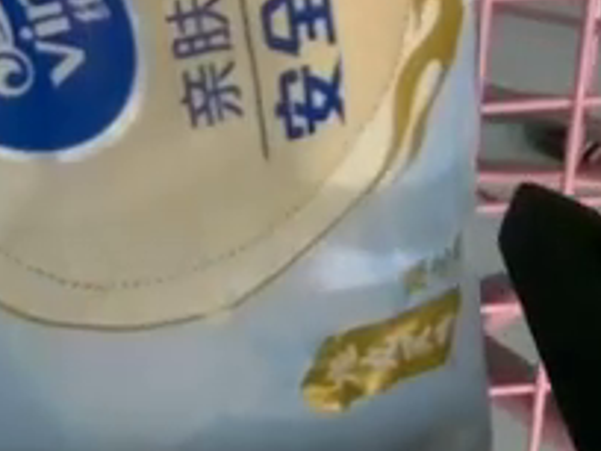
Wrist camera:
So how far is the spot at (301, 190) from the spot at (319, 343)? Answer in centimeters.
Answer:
1.5 centimetres
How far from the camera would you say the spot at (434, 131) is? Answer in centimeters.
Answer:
9.2 centimetres
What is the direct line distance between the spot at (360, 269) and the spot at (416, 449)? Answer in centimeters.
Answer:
2.2 centimetres
